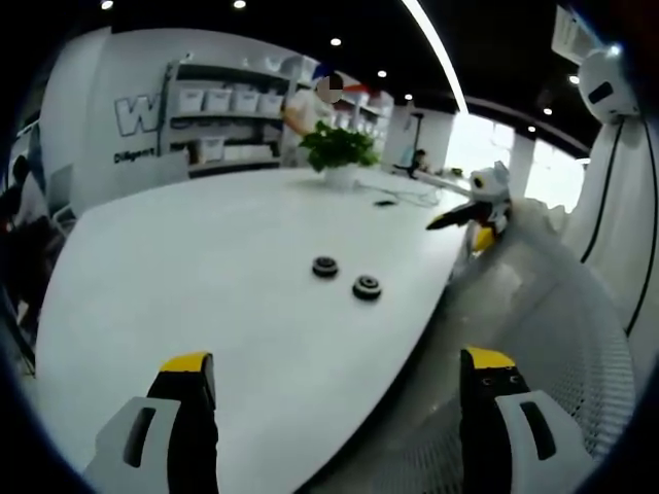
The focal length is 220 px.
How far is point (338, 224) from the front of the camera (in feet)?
1.855

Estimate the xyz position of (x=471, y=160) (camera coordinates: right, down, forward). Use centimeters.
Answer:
(325.7, -219.1, 413.1)

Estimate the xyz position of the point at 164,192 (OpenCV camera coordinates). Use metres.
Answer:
(-0.722, -0.253, 0.703)

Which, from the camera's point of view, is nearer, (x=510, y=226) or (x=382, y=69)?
(x=510, y=226)

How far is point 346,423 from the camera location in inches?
6.01

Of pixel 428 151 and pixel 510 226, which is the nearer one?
pixel 510 226

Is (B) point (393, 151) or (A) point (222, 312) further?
(B) point (393, 151)

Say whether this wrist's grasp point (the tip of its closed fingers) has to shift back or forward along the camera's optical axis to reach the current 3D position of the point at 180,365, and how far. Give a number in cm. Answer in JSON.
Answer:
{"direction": "back", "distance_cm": 4.3}

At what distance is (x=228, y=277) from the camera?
0.313m

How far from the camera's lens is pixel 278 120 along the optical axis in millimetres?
2629

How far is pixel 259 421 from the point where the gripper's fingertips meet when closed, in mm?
115

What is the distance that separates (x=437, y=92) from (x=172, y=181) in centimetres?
526.2

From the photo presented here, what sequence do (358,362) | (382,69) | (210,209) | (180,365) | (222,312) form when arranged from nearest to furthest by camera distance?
(180,365), (358,362), (222,312), (210,209), (382,69)

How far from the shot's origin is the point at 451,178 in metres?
3.807

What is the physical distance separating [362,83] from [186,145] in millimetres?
3524

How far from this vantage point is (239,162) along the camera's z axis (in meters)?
2.256

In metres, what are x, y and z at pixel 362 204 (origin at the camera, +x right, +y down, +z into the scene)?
(0.106, -0.176, 0.785)

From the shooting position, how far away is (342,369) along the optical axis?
207 millimetres

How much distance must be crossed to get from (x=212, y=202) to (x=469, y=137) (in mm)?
5572

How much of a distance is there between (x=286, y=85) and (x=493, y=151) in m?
4.621

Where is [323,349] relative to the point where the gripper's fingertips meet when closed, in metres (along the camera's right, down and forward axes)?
(-0.015, 0.050, 0.113)

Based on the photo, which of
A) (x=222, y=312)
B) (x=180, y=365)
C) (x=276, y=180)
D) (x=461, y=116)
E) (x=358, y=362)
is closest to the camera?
(x=180, y=365)

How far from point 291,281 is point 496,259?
0.343 metres

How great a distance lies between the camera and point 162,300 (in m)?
0.237

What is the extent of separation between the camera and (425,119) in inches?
175.71

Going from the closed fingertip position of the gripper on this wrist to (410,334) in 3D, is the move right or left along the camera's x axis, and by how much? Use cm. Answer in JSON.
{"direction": "right", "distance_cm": 9.7}

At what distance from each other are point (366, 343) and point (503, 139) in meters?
5.784
